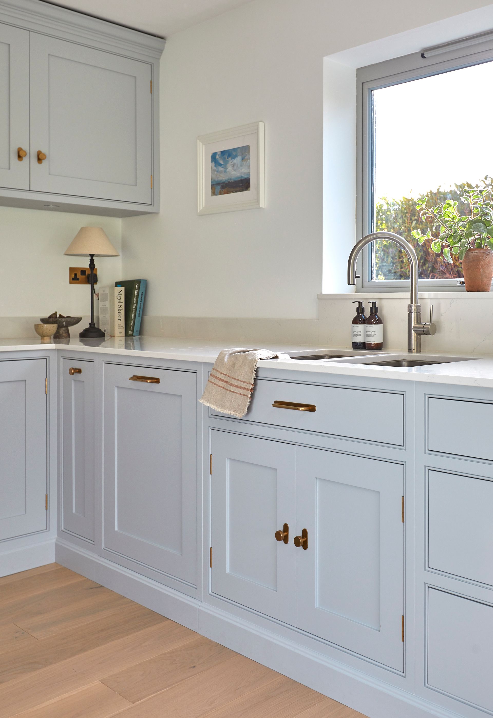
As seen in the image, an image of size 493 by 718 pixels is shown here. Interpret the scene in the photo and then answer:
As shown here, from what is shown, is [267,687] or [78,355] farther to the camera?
[78,355]

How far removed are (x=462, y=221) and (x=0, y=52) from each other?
1939 millimetres

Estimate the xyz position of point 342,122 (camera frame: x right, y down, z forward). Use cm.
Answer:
(37, -91, 256)

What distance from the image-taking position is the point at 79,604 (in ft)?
7.65

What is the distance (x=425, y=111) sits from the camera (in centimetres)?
242

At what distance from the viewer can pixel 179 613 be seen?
218 centimetres

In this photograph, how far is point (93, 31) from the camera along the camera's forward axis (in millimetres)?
2936

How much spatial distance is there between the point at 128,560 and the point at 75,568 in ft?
1.21

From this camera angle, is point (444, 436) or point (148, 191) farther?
point (148, 191)

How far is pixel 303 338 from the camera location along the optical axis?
2.60 metres

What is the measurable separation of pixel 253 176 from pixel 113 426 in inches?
45.9

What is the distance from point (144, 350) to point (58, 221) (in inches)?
50.8

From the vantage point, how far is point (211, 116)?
116 inches

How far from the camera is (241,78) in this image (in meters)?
2.79

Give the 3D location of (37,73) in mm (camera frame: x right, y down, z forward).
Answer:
(-876, -1198, 2795)

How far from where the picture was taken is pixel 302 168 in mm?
2568

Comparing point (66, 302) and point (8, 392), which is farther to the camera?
point (66, 302)

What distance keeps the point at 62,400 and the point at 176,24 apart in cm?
176

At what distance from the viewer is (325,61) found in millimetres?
2482

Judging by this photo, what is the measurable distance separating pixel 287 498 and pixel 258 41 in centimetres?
190

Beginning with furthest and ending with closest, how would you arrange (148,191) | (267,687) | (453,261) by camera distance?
(148,191)
(453,261)
(267,687)

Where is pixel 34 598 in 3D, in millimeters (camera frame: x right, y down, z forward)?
(-759, 857, 2381)

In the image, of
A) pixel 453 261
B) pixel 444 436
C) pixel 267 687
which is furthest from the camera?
pixel 453 261
